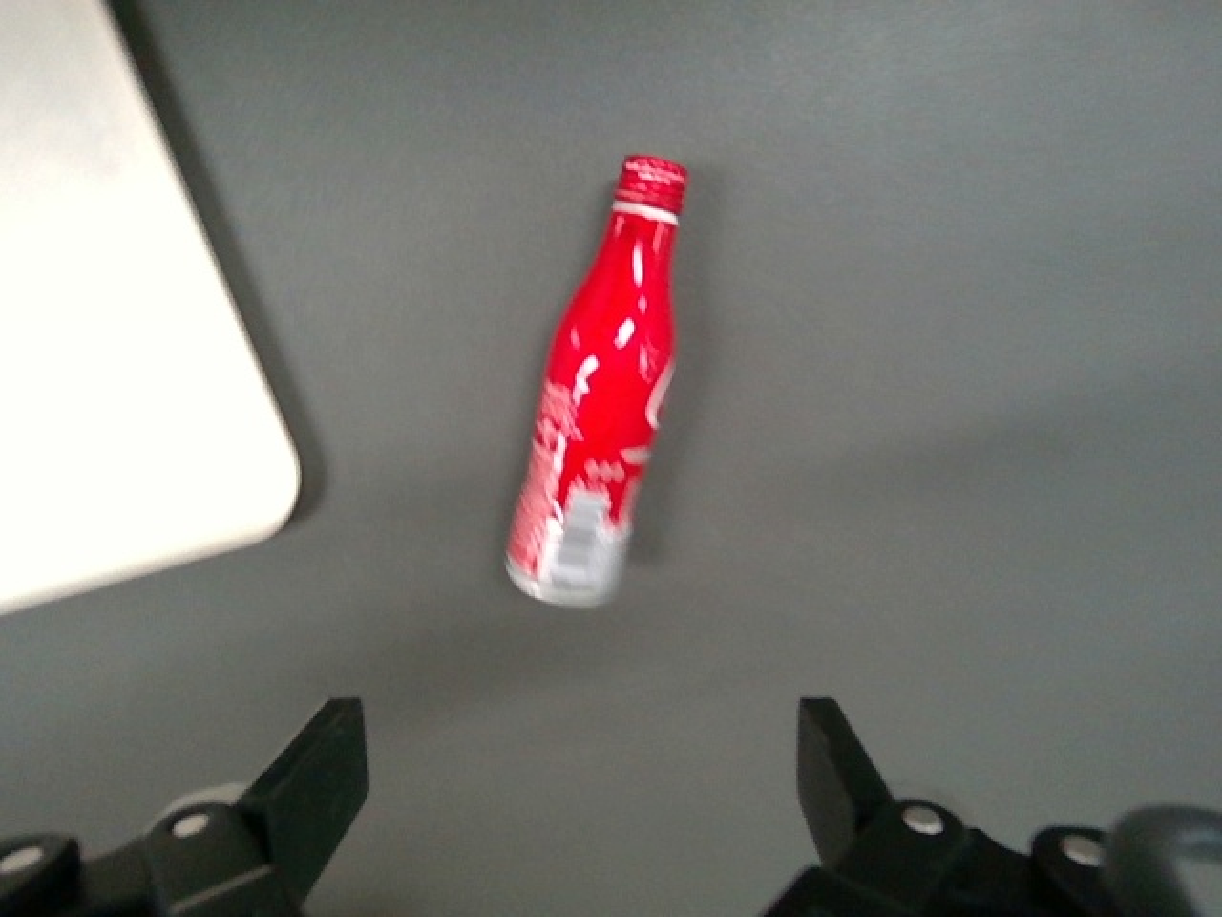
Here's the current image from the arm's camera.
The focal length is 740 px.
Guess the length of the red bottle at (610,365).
7.4 inches
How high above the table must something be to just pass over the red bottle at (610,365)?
1.9 inches
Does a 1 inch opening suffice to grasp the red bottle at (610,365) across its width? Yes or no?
no
